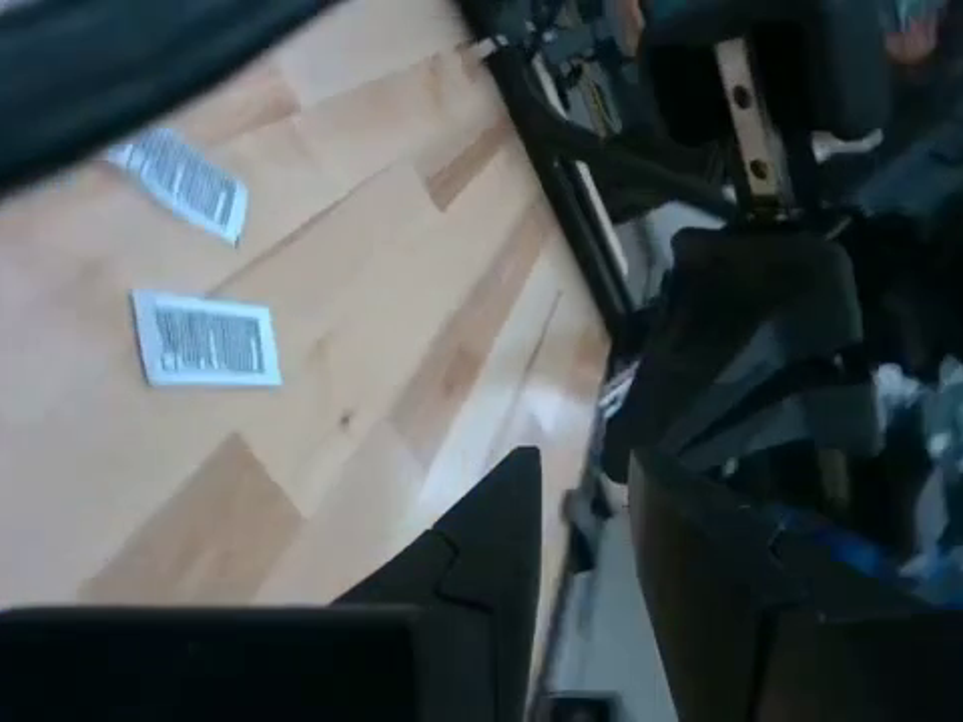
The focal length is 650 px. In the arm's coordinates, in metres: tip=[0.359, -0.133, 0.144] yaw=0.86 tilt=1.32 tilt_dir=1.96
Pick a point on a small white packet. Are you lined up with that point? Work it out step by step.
Small white packet: at (207, 339)
Spot straight below the gripper: (57, 627)
Error right in the image ≈ 0.003 m
Error up in the image ≈ 0.102 m
Image right, in the arm's axes = (cos(yaw), sin(yaw)) = (cos(0.86), sin(0.86)) = (0.652, 0.758)
Image up, in the arm's axes = (-sin(yaw), cos(yaw)) = (-0.758, 0.652)
Move = error right × image right + error up × image up = 0.003 × (0.652, 0.758) + 0.102 × (-0.758, 0.652) = (-0.075, 0.069) m
Target = tip + move = (0.359, -0.133) + (-0.075, 0.069) = (0.284, -0.064) m
Length of the move = √((-0.075)² + 0.069²) = 0.102 m
Lined up (within 0.02 m)? 0.102 ≥ 0.02, so no
